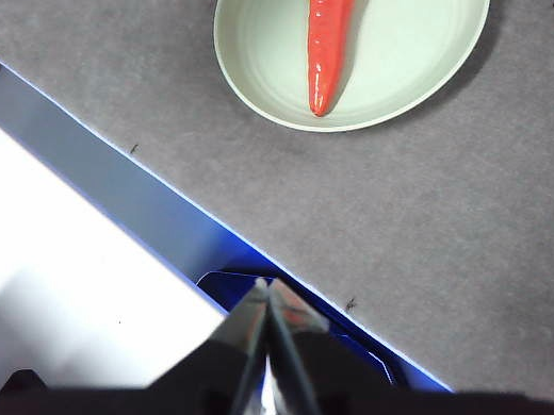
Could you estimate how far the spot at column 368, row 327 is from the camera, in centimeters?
about 31.6 cm
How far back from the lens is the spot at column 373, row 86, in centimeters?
about 35.0 cm
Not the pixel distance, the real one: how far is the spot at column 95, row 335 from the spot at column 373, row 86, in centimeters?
about 28.3 cm
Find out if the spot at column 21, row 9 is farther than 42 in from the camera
no
